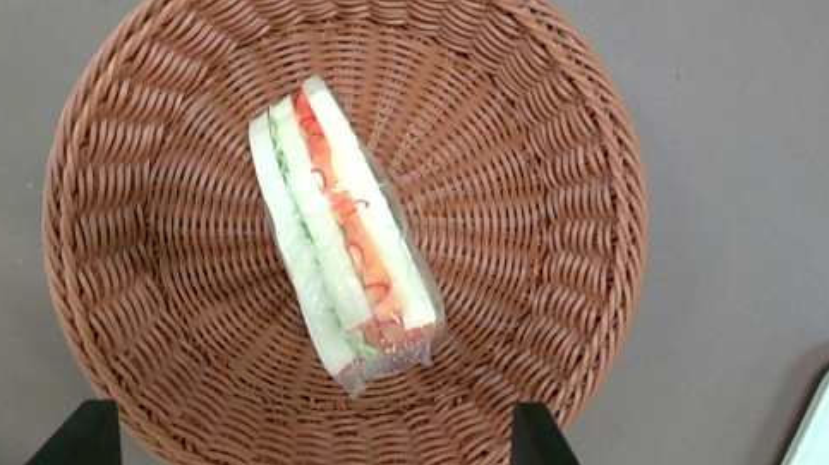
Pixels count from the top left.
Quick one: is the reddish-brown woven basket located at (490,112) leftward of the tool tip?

no

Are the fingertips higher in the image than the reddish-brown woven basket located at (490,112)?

no

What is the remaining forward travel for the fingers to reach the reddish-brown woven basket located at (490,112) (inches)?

approximately 8.1 in

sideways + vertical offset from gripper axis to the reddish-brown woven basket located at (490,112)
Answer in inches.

3.0 in to the right, then 2.6 in up

